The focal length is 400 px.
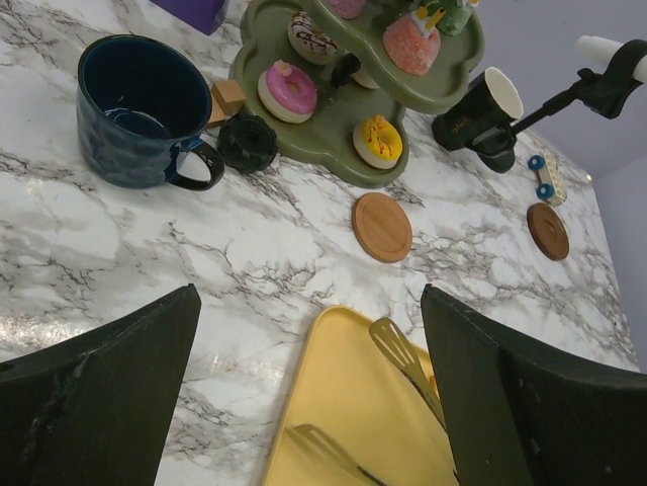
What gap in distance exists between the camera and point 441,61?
1.364 ft

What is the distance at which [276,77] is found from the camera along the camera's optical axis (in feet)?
1.398

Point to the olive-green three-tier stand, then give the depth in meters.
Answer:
(324, 152), 0.456 meters

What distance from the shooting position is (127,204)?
33.0cm

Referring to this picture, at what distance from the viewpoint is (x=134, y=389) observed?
0.101 m

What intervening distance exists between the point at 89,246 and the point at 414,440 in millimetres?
351

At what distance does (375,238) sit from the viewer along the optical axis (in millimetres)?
465

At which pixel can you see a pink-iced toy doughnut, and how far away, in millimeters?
[286,89], 428 millimeters

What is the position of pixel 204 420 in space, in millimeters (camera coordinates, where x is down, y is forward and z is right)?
(134, 305, -94)

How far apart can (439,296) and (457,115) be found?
20.32 inches

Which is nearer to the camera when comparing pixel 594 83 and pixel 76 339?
pixel 76 339

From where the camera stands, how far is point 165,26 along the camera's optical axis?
0.413m

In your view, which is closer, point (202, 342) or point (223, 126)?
point (202, 342)

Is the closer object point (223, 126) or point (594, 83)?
point (223, 126)

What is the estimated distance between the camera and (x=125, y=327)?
0.334 ft

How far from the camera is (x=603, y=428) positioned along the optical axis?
0.054 metres

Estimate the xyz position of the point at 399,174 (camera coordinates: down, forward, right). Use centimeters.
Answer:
(-9.6, 52.0, 9.7)

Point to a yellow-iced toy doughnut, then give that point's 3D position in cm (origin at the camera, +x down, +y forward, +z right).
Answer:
[376, 142], at (-12.8, 48.1, 6.1)

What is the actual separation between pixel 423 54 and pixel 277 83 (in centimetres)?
15.4

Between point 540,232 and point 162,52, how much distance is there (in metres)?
0.646
